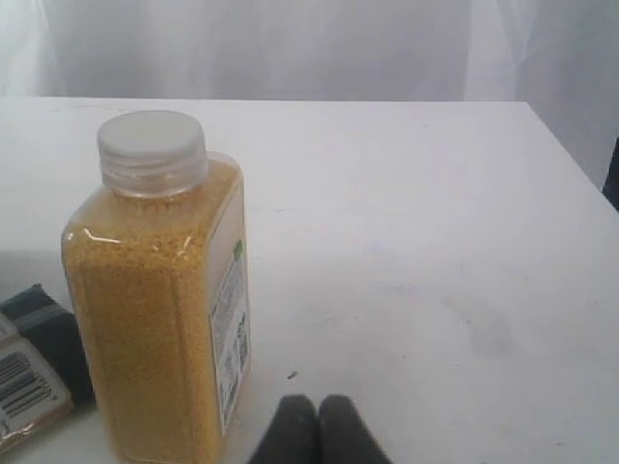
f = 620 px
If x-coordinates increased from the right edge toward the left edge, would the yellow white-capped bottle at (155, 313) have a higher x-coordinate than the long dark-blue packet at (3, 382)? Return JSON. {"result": "no"}
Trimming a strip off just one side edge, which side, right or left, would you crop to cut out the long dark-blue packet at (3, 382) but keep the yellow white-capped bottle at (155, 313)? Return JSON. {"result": "left"}
